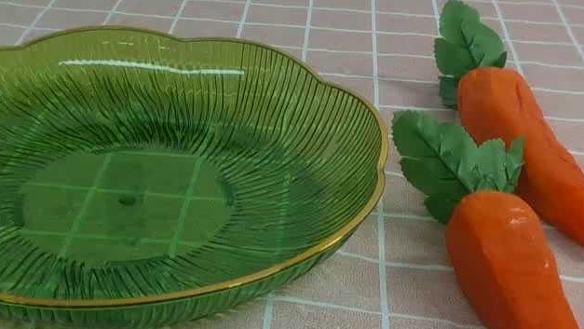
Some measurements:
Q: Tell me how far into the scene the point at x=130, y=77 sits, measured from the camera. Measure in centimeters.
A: 47.5cm
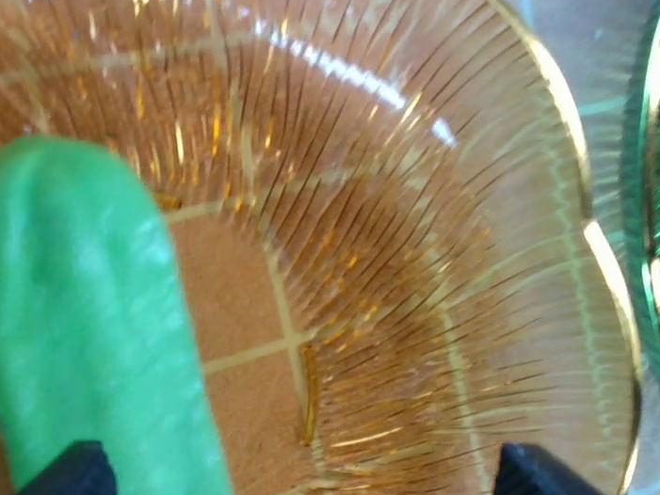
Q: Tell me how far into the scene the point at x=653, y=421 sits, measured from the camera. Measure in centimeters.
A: 27.1cm
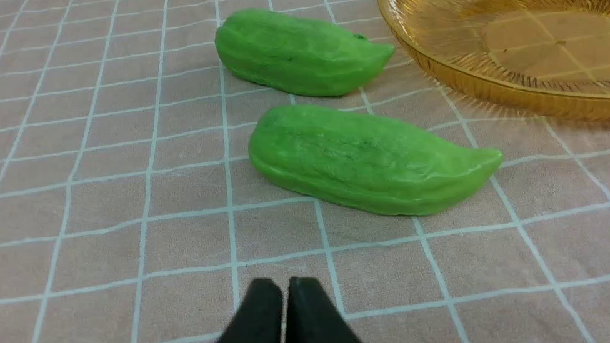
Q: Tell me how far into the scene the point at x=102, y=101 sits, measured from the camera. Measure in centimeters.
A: 40.1cm
